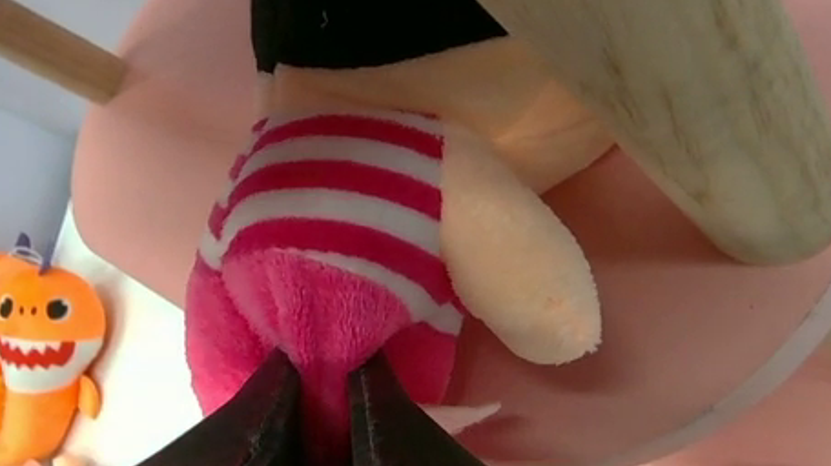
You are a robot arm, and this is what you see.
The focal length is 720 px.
Were the wooden post at (589, 19) swapped with the doll at (338, 210), would the wooden post at (589, 19) move toward the right side of the frame?
No
Project the centers of the wooden post at (589, 19) and the doll at (338, 210) onto the image's horizontal axis. Which end of the resulting interval, right or left, comes from the wooden post at (589, 19)?
Right
Pulled directly away from the camera, would the wooden post at (589, 19) lead the way ahead of the doll at (338, 210)?
No
If the picture loses rows of pixels from its top, does the wooden post at (589, 19) outlast the doll at (338, 210)?
No
If a grayscale depth render shows close things white and distant things black, which would be blacker, the doll at (338, 210) or the wooden post at (589, 19)?
The doll
